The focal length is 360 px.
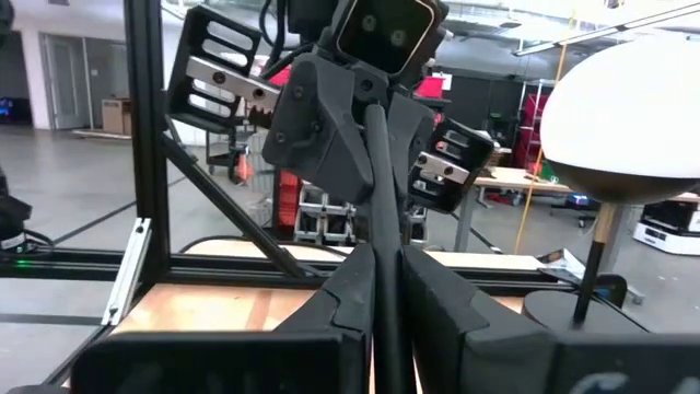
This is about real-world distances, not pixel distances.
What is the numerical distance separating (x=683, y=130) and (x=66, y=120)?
20.830 ft

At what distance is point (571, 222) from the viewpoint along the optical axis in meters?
3.800

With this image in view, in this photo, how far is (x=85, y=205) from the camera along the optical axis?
2.903 metres

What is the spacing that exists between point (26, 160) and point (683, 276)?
656.1 centimetres

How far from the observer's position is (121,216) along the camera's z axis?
285.5cm

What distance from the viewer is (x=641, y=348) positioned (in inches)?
1.37

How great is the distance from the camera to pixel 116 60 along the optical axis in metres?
4.844

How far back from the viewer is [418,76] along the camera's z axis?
0.209 metres

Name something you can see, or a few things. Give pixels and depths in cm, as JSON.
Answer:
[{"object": "black pen", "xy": [376, 219], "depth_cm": 11.2}]

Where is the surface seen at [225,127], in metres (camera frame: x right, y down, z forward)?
(-0.066, -0.038, 0.186)

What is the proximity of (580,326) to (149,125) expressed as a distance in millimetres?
660

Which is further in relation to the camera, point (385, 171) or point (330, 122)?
point (330, 122)

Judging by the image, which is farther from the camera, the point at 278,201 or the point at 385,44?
the point at 278,201

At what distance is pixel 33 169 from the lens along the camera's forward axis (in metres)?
3.689

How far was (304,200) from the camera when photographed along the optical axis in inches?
86.82

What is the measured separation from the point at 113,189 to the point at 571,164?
12.597 feet

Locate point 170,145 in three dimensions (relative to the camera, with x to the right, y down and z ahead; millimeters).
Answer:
(-257, -77, 499)

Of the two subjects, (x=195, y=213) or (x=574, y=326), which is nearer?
(x=574, y=326)
